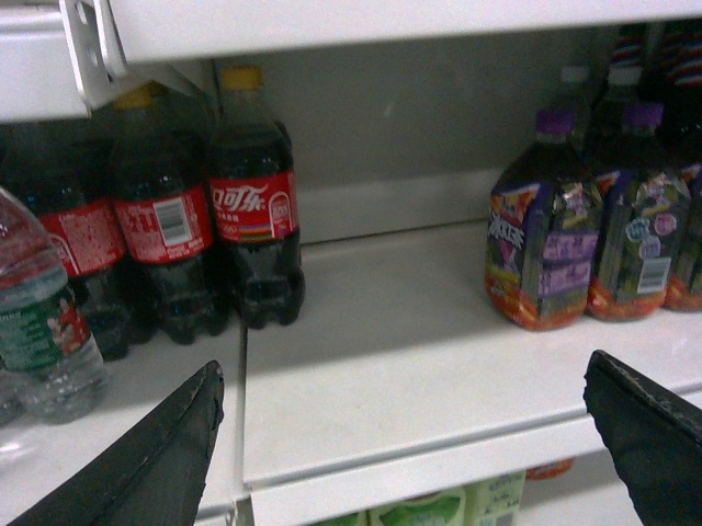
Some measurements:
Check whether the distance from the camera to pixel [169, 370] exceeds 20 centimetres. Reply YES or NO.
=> YES.
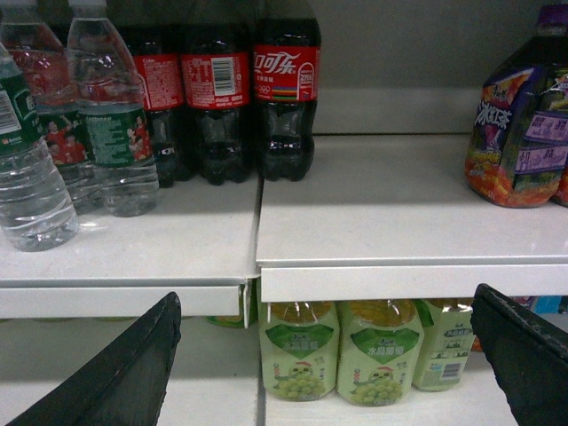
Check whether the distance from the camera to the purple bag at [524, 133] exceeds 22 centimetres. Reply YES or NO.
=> YES.
